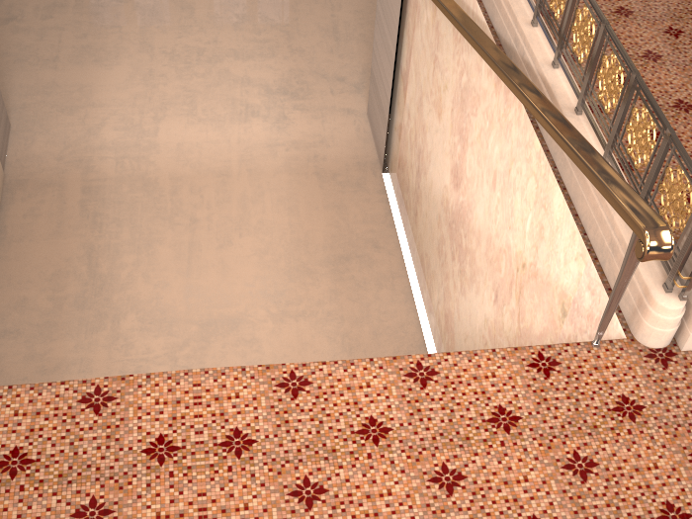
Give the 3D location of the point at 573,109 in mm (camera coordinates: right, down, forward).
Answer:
(1249, -816, 4879)

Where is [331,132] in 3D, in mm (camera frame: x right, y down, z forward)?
(-158, -1400, 9987)

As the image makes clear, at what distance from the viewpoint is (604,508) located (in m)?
3.38

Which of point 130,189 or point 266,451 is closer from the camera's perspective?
point 266,451

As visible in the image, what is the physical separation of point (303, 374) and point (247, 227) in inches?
203

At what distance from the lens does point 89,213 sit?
8831mm

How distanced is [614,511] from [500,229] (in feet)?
8.98

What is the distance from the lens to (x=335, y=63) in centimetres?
1097

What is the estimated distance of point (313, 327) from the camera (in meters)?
7.92

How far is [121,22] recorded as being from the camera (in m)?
11.3

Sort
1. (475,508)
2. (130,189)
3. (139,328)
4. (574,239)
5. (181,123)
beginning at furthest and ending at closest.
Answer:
1. (181,123)
2. (130,189)
3. (139,328)
4. (574,239)
5. (475,508)

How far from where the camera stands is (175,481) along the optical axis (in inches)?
133

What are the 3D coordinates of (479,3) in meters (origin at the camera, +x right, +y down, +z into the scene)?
(0.91, -1.72, 6.14)

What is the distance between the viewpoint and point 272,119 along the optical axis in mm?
10104

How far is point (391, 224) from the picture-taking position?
897cm

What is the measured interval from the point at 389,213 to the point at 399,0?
2.05m

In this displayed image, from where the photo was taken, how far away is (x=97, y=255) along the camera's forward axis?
8415mm

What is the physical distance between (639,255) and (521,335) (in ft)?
7.03

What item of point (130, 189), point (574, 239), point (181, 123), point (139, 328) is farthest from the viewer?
point (181, 123)

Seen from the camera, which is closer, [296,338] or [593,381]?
[593,381]

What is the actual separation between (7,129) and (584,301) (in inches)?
282

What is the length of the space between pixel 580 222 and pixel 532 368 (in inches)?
42.0

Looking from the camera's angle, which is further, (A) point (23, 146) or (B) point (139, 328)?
(A) point (23, 146)
